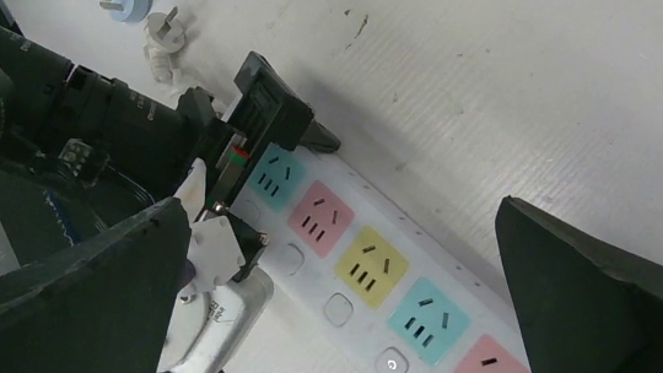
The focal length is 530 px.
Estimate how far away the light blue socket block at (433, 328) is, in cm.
25.7
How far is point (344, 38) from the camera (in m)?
0.349
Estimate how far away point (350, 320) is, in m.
0.290
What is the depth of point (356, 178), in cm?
31.5
